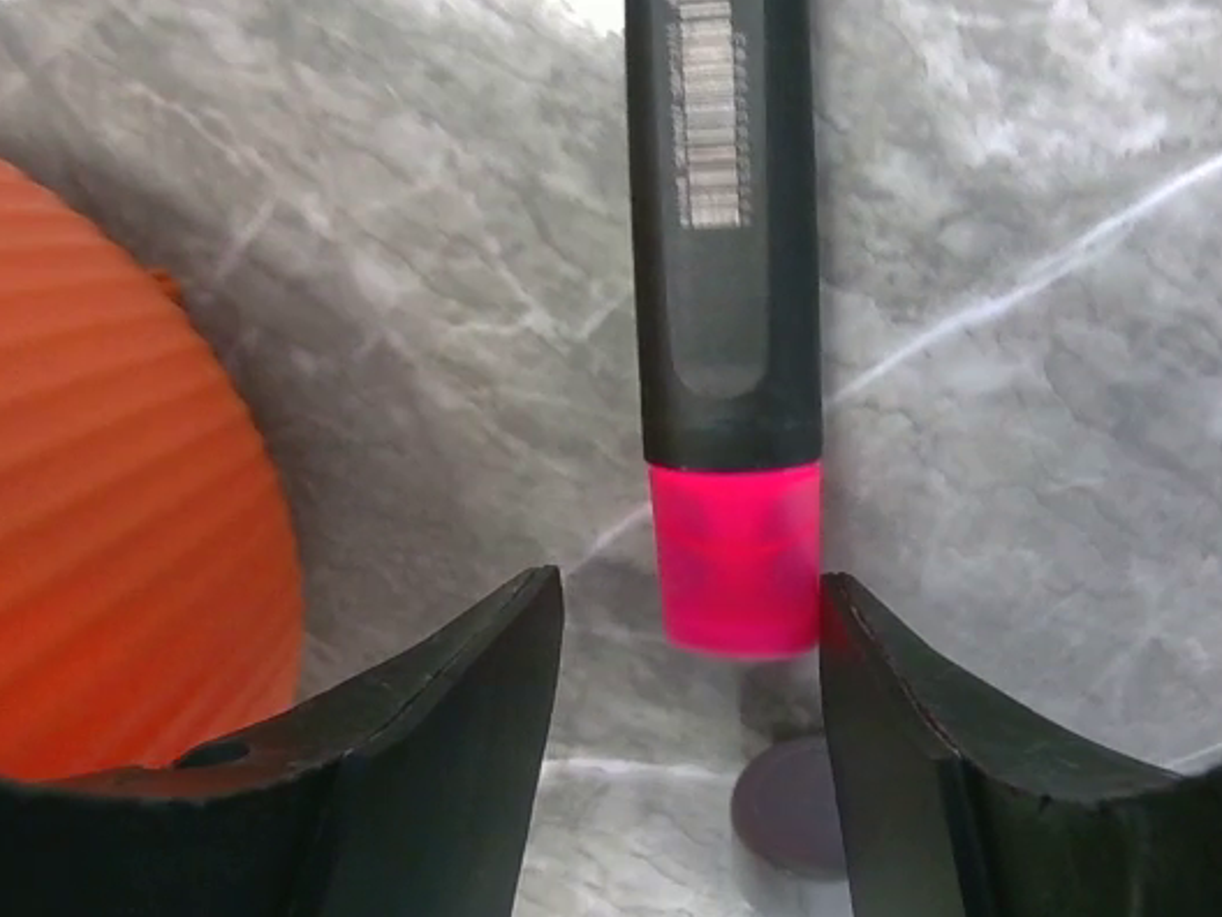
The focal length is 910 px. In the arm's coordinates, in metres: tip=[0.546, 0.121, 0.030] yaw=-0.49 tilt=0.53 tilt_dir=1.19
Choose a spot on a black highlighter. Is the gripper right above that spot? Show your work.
Black highlighter: pixel (725, 274)
Spot straight below the gripper: (683, 589)
Offset right in the picture ≈ 0.008 m
Offset up in the picture ≈ 0.052 m
Picture right, in the arm's axes = (cos(yaw), sin(yaw)) = (cos(-0.49), sin(-0.49)) = (0.882, -0.471)
Picture up, in the arm's axes = (-sin(yaw), cos(yaw)) = (0.471, 0.882)
Move = offset right × picture right + offset up × picture up = 0.008 × (0.882, -0.471) + 0.052 × (0.471, 0.882) = (0.032, 0.042) m
Target = tip + move = (0.546, 0.121) + (0.032, 0.042) = (0.578, 0.163) m
Length of the move = √(0.032² + 0.042²) = 0.053 m
Lined up (within 0.02 m)? 0.053 ≥ 0.02, so no
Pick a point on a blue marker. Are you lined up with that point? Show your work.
Blue marker: pixel (797, 899)
Spot straight below the gripper: (683, 589)
Offset right in the picture ≈ 0.020 m
Offset up in the picture ≈ -0.048 m
Picture right, in the arm's axes = (cos(yaw), sin(yaw)) = (cos(-0.49), sin(-0.49)) = (0.882, -0.471)
Picture up, in the arm's axes = (-sin(yaw), cos(yaw)) = (0.471, 0.882)
Move = offset right × picture right + offset up × picture up = 0.020 × (0.882, -0.471) + (-0.048) × (0.471, 0.882) = (-0.005, -0.052) m
Target = tip + move = (0.546, 0.121) + (-0.005, -0.052) = (0.541, 0.069) m
Length of the move = √((-0.005)² + (-0.052)²) = 0.052 m
Lined up (within 0.02 m)? 0.052 ≥ 0.02, so no
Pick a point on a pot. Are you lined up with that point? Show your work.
Pot: pixel (100, 529)
Spot straight below the gripper: (683, 589)
Offset right in the picture ≈ -0.059 m
Offset up in the picture ≈ 0.028 m
Picture right, in the arm's axes = (cos(yaw), sin(yaw)) = (cos(-0.49), sin(-0.49)) = (0.882, -0.471)
Picture up, in the arm's axes = (-sin(yaw), cos(yaw)) = (0.471, 0.882)
Move = offset right × picture right + offset up × picture up = -0.059 × (0.882, -0.471) + 0.028 × (0.471, 0.882) = (-0.039, 0.052) m
Target = tip + move = (0.546, 0.121) + (-0.039, 0.052) = (0.507, 0.173) m
Length of the move = √((-0.039)² + 0.052²) = 0.065 m
Lined up (within 0.02 m)? 0.065 ≥ 0.02, so no
